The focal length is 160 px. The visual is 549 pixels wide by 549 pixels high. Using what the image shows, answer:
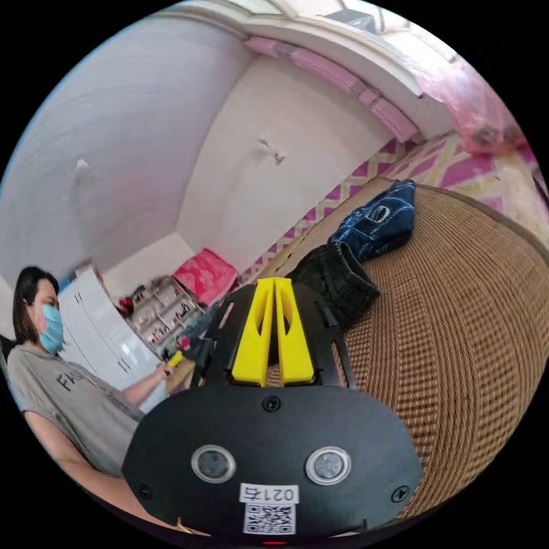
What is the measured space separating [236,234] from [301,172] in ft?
5.077

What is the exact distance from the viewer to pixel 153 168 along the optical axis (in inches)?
65.72

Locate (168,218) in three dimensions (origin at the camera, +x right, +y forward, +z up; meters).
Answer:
(-2.356, 2.959, 1.332)

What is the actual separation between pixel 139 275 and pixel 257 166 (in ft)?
10.127

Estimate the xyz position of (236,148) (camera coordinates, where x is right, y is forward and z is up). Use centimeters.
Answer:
(-55.9, 178.7, 180.5)

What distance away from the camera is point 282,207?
2.074 metres

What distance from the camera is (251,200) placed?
2.216m

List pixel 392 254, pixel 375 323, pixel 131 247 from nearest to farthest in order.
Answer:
pixel 375 323, pixel 392 254, pixel 131 247

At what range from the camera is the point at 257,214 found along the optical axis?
7.636 feet

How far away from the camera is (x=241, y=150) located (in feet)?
5.851

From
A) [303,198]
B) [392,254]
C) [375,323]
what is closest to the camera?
[375,323]

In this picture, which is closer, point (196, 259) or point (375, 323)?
point (375, 323)

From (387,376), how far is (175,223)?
4313mm

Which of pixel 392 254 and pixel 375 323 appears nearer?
pixel 375 323

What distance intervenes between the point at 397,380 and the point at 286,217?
2242 millimetres

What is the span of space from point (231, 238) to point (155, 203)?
1.628 m

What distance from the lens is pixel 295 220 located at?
2.101 m

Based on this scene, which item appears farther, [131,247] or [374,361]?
[131,247]

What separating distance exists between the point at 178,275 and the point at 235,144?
8.175 ft

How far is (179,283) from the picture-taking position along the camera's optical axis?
290.8 cm

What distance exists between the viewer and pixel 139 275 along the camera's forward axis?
2690 millimetres

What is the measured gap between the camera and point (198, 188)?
249.9cm

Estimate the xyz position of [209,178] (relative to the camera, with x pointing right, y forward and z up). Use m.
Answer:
(-1.117, 2.272, 1.676)
